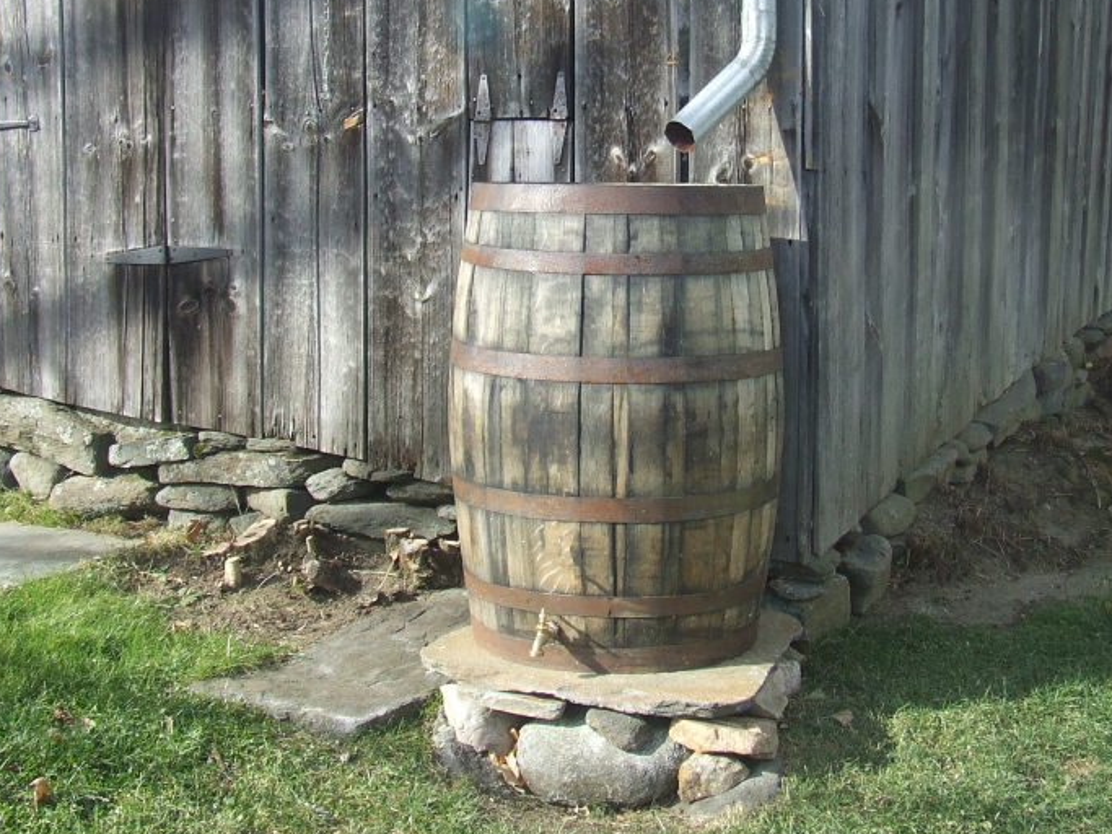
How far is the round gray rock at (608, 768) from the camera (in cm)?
347.7
